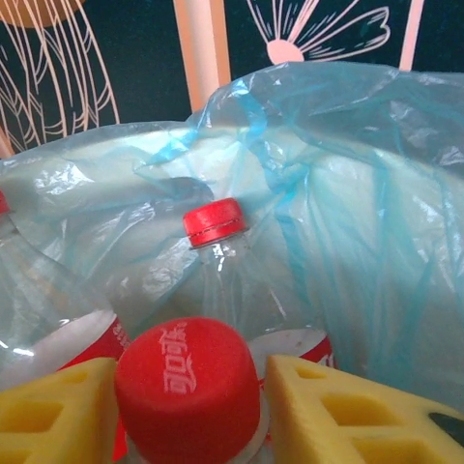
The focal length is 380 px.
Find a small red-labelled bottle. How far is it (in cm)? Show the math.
Location: (192, 408)
Edge pixels: (115, 390), (259, 390)
Size in the image = 259 - 115 = 144 px
Physical size ≈ 3.1 cm
Depth = focal length · physical size / size in the image = 380 · 3.1 / 144 = 8.2 cm
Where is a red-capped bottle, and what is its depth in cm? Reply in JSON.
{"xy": [242, 299], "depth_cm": 19.7}
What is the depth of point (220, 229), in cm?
18.9
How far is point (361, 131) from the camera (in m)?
0.148
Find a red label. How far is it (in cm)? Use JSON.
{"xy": [110, 345], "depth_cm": 16.0}
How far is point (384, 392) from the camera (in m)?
0.069
